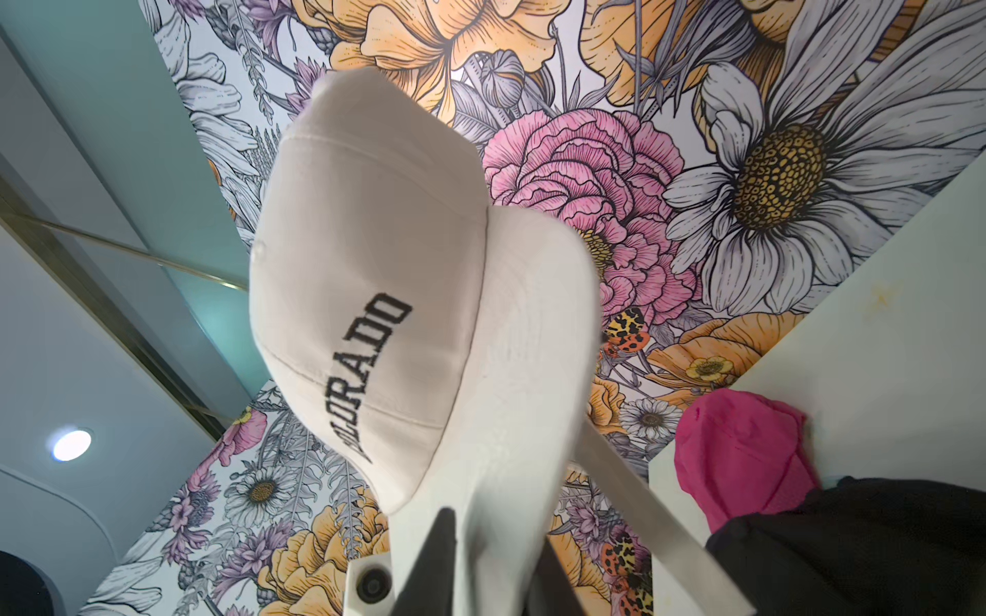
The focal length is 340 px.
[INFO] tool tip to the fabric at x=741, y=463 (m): 0.442
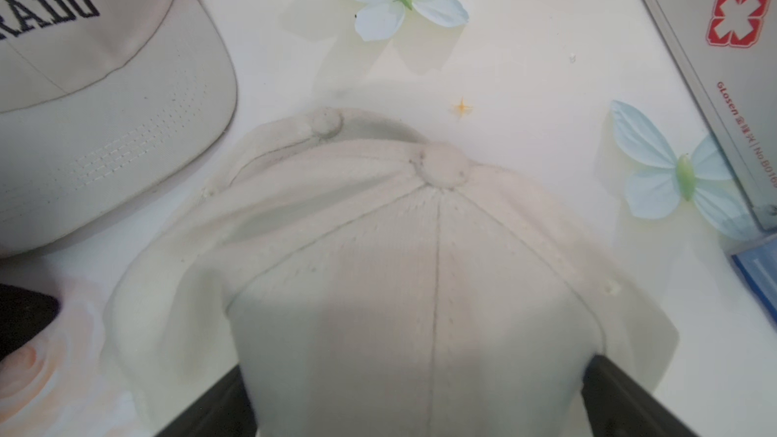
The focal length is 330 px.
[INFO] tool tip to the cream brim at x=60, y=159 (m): 0.233
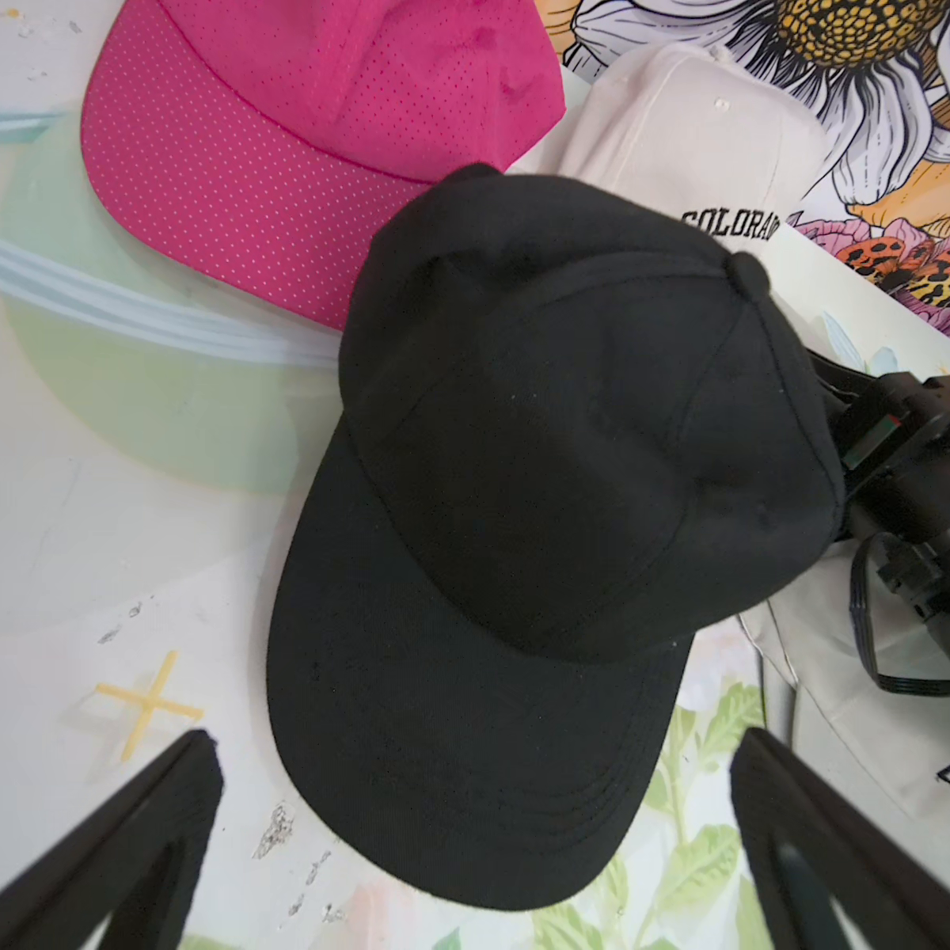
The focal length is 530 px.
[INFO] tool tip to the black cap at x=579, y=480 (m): 0.072
